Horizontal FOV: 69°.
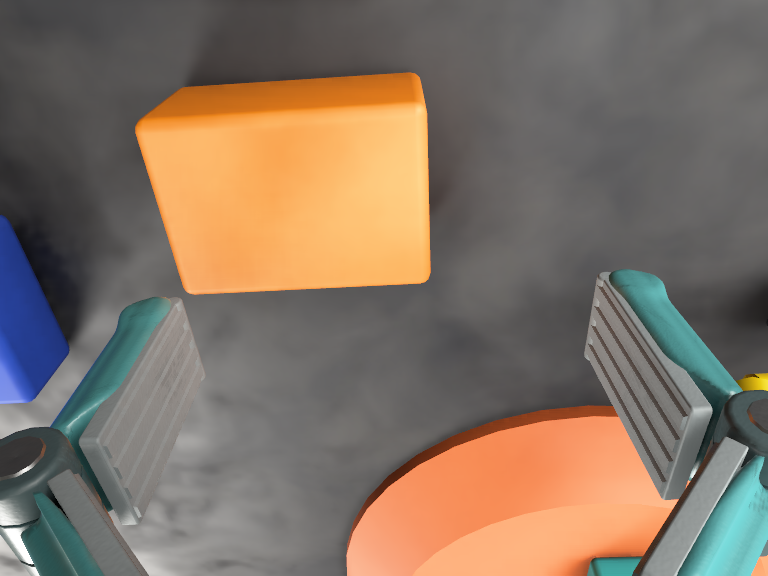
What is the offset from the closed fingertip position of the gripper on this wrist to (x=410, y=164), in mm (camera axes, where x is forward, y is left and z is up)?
(-1, -5, 39)

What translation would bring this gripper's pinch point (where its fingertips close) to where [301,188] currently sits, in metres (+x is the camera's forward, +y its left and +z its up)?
(0.002, 0.022, 0.034)

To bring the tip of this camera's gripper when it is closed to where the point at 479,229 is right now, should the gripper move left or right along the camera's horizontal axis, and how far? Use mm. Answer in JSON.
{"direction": "right", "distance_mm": 30}

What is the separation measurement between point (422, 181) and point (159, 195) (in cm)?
6.6

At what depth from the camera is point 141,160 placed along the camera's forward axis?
0.566ft

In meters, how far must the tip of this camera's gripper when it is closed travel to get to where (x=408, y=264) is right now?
0.021

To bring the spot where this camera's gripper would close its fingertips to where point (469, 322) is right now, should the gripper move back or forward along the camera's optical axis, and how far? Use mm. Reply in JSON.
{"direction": "forward", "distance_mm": 69}

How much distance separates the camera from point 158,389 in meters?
0.116

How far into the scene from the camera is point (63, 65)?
6.20 inches

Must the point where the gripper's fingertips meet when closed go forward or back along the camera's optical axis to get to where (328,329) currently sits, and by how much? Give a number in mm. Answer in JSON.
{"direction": "forward", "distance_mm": 72}

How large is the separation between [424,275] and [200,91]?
7.9cm

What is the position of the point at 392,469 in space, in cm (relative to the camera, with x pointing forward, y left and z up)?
(25.0, -0.4, -8.2)

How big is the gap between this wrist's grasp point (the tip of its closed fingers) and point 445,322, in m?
0.073

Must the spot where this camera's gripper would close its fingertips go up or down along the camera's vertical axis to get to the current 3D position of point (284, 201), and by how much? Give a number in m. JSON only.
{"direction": "up", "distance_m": 0.031}

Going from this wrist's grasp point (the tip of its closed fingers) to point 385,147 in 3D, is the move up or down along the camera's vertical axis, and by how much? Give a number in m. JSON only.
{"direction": "up", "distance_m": 0.042}

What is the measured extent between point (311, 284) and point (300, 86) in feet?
0.175

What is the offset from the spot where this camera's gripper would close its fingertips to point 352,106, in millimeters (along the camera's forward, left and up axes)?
(-6, 9, 51)

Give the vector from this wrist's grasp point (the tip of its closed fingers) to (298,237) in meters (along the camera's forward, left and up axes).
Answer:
(0.010, 0.024, 0.022)

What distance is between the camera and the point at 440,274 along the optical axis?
0.194 m

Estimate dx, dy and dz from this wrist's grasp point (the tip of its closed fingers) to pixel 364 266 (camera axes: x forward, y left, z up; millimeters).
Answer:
(15, 7, 15)
